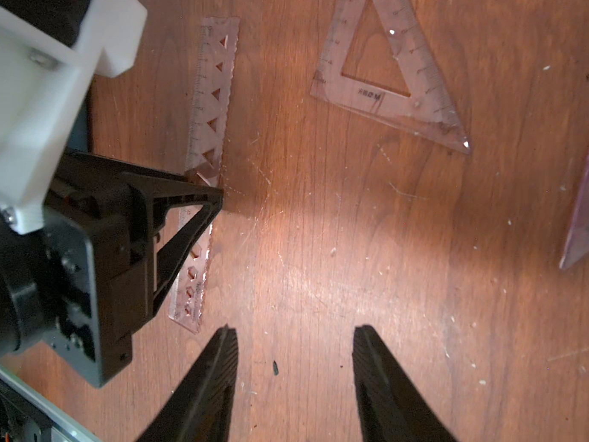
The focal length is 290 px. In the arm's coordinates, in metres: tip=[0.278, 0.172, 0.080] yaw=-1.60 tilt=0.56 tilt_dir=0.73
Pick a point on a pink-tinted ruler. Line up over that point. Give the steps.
Pink-tinted ruler: at (221, 28)
Going straight down, the gripper lands at: (351, 273)
Error right in the picture ≈ -0.087 m
Error up in the picture ≈ 0.135 m
Picture right, in the arm's axes = (cos(yaw), sin(yaw)) = (cos(-1.60), sin(-1.60)) = (-0.029, -1.000)
Picture up, in the arm's axes = (-sin(yaw), cos(yaw)) = (1.000, -0.029)
Move = error right * picture right + error up * picture up = -0.087 * (-0.029, -1.000) + 0.135 * (1.000, -0.029) = (0.138, 0.083) m
Target = tip + move = (0.278, 0.172) + (0.138, 0.083) = (0.416, 0.255) m
Distance to move = sqrt(0.138^2 + 0.083^2) = 0.161 m
Lined up before moving (within 0.02 m)? 0.161 >= 0.02, so no
